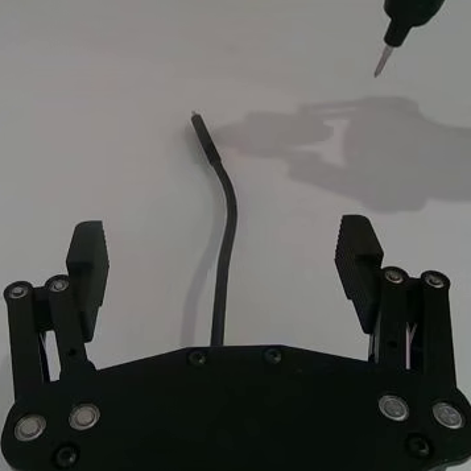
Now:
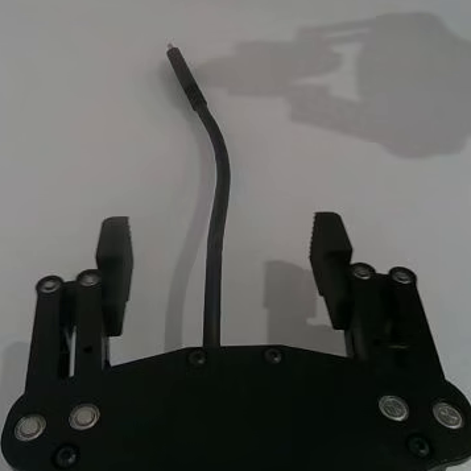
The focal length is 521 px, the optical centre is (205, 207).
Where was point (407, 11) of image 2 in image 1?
[388, 94]
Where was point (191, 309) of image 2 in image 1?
[202, 322]
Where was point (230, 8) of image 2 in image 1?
[243, 84]
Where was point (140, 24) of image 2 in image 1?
[168, 93]
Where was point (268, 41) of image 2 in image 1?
[273, 113]
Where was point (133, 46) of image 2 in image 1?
[162, 112]
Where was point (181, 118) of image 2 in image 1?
[199, 172]
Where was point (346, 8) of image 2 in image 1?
[338, 90]
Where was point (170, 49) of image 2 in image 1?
[194, 116]
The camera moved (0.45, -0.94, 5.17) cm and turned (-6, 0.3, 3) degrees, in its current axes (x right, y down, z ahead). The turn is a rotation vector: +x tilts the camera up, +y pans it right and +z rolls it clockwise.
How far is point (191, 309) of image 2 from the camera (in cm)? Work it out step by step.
Same point in image 1: (202, 322)
Lens distortion: small
Without the rotation = (202, 322) rotated by (6, -0.3, -3) degrees = (204, 266)
Shift in y = 266 - 309 = -43 px
Pixels from centre = 266 - 207 = 59 px
Depth = (focal length * move down - pixels from centre * move ahead) / shift = (521 * (-0.94) - 59 * 5.17) / (-43) = (-489.74 - 305.03) / (-43) = -794.77 / (-43) = 18.5 cm
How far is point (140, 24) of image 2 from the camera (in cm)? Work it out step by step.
Same point in image 1: (168, 93)
Lens distortion: small
Without the rotation = (168, 93) rotated by (6, -0.3, -3) degrees = (157, 36)
Shift in x = 157 - 140 = 17 px
Pixels from centre = 157 - 205 = -48 px
Depth = (focal length * move right - pixels from centre * move ahead) / shift = (521 * 0.45 - (-48) * 5.17) / 17 = (234.45 - (-248.16)) / 17 = 482.61 / 17 = 28.4 cm
